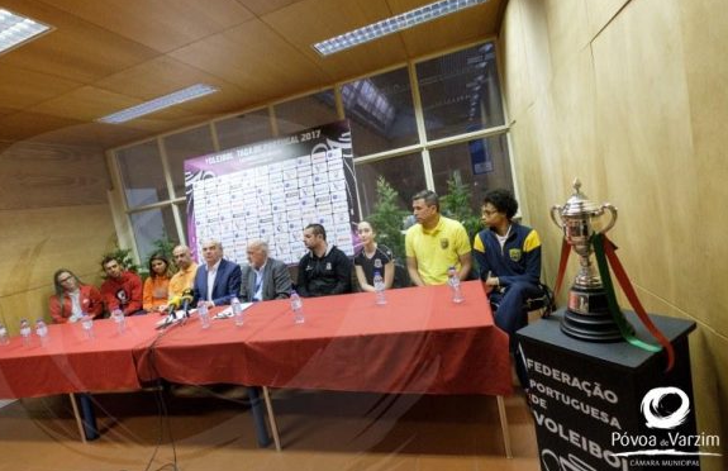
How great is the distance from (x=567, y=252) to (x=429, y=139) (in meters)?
3.02

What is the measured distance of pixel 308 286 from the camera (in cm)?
301

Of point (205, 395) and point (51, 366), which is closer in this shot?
point (51, 366)

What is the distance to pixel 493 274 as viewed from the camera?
7.85ft

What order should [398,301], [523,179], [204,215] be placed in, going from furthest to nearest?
[204,215]
[523,179]
[398,301]

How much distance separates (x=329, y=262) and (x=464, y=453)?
167 centimetres

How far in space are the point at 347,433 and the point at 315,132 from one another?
2.98 metres

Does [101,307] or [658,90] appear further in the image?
[101,307]

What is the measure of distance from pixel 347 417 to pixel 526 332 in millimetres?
1497

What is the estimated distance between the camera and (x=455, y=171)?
3747 millimetres

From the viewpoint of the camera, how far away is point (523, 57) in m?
2.46

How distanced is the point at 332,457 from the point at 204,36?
2795mm

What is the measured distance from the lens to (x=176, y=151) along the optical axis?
458 centimetres

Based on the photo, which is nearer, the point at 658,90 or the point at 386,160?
the point at 658,90

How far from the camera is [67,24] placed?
2085 millimetres

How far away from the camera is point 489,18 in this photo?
10.3ft

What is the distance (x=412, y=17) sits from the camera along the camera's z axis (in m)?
2.89

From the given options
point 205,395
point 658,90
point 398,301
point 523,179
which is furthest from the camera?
point 523,179

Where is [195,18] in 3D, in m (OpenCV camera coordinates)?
(-1.07, -1.38, 2.22)

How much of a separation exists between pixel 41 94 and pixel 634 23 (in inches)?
158

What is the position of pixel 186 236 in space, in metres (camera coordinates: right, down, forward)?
(-2.39, 0.01, 4.69)

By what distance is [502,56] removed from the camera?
3379mm

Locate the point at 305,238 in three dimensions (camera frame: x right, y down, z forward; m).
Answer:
(-0.48, 0.03, 2.85)
